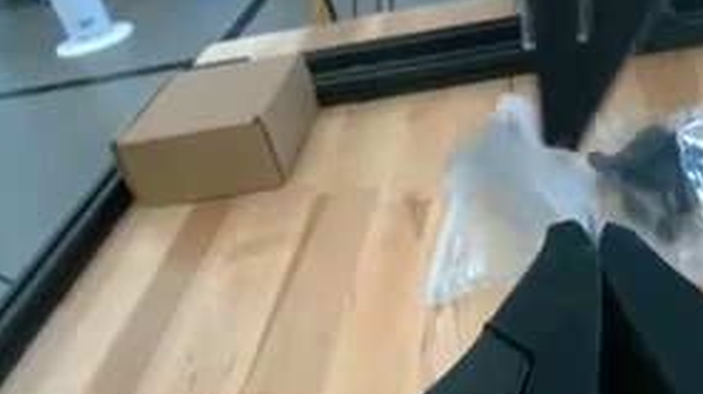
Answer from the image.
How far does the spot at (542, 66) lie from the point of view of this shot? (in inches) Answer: About 6.5 inches
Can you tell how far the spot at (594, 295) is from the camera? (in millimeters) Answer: About 81 millimeters
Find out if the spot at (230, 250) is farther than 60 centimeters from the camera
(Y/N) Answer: N
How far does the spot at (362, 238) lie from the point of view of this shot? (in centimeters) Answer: About 48.5 centimeters
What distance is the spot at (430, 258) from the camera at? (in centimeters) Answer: About 44.9 centimeters
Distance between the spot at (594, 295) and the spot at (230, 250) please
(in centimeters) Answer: About 44.4 centimeters
